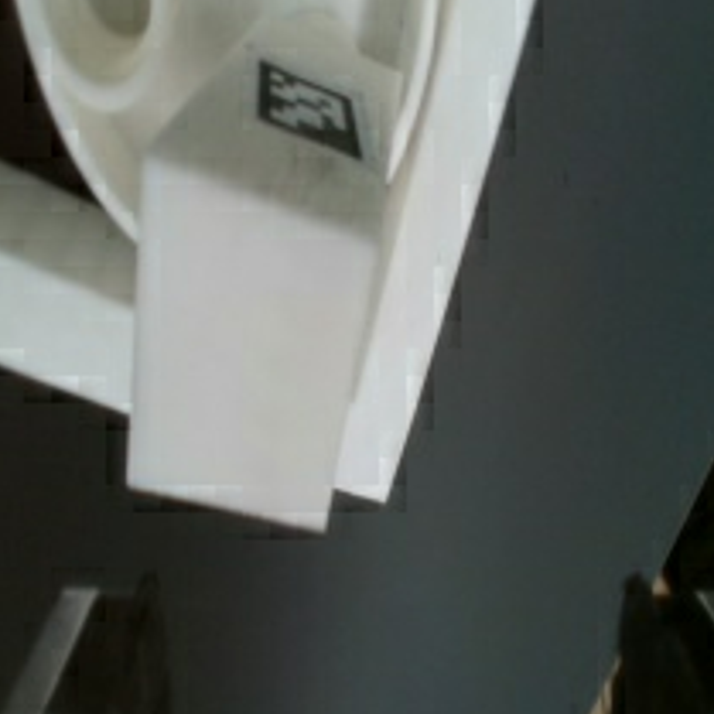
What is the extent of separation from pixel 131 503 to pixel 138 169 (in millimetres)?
83

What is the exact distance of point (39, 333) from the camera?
0.149m

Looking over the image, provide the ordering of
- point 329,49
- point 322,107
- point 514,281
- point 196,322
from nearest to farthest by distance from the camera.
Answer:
point 196,322 < point 322,107 < point 329,49 < point 514,281

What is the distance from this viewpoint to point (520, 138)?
0.183 meters

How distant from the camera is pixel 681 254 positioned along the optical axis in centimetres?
20.6

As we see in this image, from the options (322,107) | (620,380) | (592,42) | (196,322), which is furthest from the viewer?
(620,380)

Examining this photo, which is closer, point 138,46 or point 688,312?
point 138,46

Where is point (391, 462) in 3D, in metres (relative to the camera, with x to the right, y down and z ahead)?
(0.011, 0.020, 0.180)

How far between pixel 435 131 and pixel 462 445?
0.306 feet

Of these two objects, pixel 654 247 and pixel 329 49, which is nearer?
pixel 329 49

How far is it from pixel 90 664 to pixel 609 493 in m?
0.223

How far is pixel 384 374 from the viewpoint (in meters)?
0.168

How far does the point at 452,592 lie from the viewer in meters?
0.244

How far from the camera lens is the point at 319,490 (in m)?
0.099

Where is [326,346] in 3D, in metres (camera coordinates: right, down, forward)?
(-0.005, -0.001, 0.090)

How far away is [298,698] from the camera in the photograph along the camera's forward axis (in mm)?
250

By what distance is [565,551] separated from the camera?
0.805 ft

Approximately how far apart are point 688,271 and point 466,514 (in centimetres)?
10.1

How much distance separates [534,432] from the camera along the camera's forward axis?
222 mm

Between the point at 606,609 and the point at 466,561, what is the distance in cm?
7.7

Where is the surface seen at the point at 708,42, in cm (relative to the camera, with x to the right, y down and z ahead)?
(11.9, -6.0, 18.2)

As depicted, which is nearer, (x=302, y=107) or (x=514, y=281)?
(x=302, y=107)
